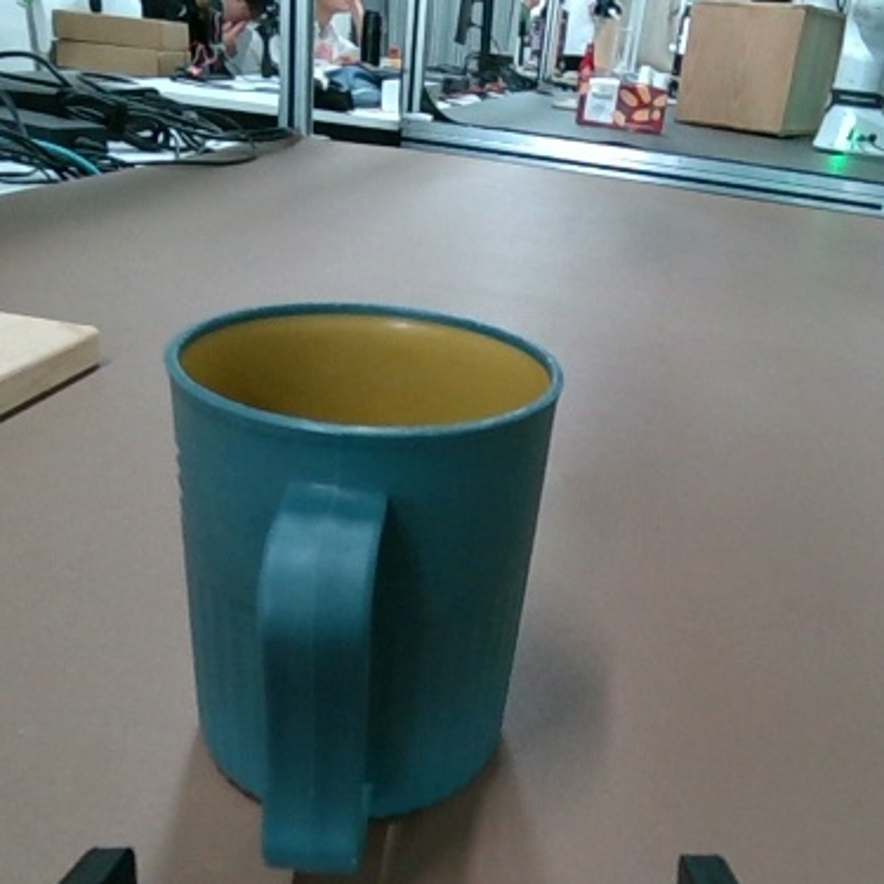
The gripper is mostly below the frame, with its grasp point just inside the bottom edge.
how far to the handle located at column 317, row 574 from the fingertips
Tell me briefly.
6 cm, roughly.
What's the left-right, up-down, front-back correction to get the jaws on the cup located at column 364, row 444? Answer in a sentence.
Move 1 cm left, 8 cm up and 0 cm back.
